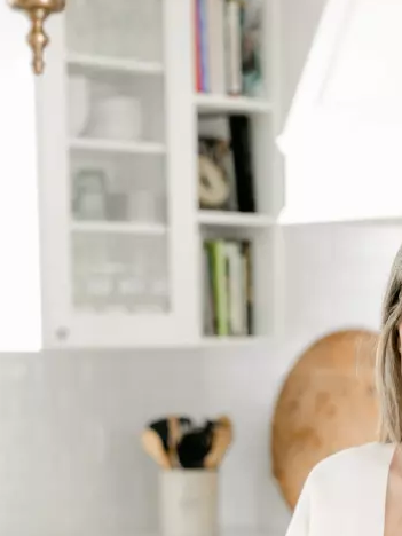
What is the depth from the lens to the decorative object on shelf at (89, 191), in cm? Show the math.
Edges: (89, 168), (89, 220)
Physical span across the line of sight ~ 13.5 cm
Apparent span = 220 - 168 = 52 px
Focal length ~ 1530 px
Depth = focal length * physical span / apparent span = 1530 * 13.5 / 52 = 397.2 cm
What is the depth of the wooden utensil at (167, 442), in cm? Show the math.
Edges: (168, 416), (168, 469)
Physical span across the line of sight ~ 14.9 cm
Apparent span = 469 - 416 = 53 px
Depth = focal length * physical span / apparent span = 1530 * 14.9 / 53 = 430.1 cm
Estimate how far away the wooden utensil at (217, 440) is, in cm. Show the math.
Edges: (224, 416), (214, 470)
Physical span across the line of sight ~ 15.5 cm
Apparent span = sqrt((224 - 214)**2 + (470 - 416)**2) = 55 px
Depth = focal length * physical span / apparent span = 1530 * 15.5 / 55 = 431.2 cm
